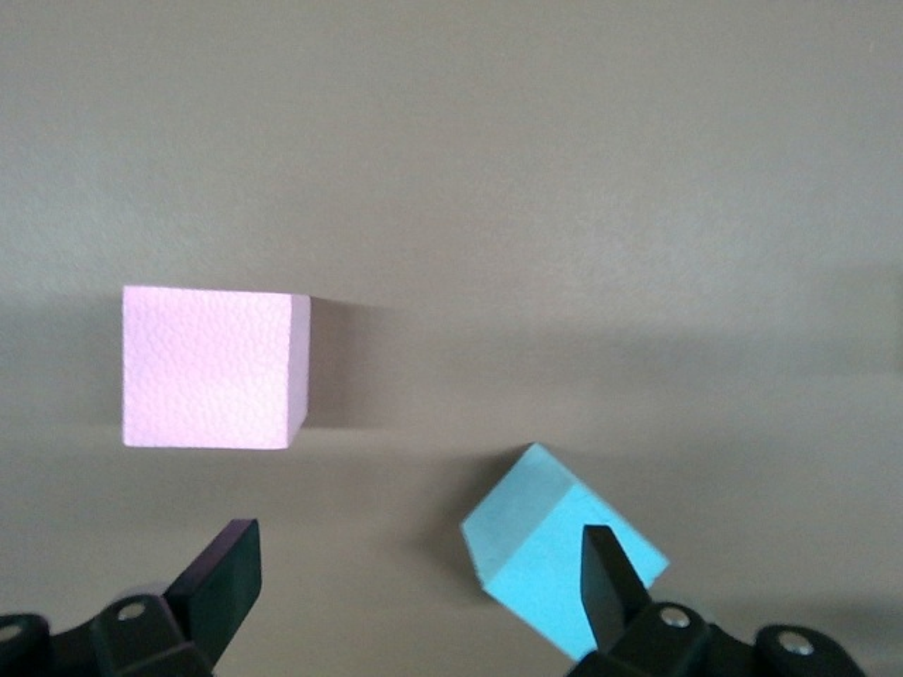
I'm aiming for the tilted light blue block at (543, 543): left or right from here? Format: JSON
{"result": "right"}
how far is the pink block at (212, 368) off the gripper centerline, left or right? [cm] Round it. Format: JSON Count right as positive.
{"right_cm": -8}
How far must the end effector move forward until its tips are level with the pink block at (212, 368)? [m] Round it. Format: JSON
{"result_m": 0.04}
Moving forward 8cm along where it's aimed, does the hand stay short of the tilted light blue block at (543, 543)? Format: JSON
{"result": false}
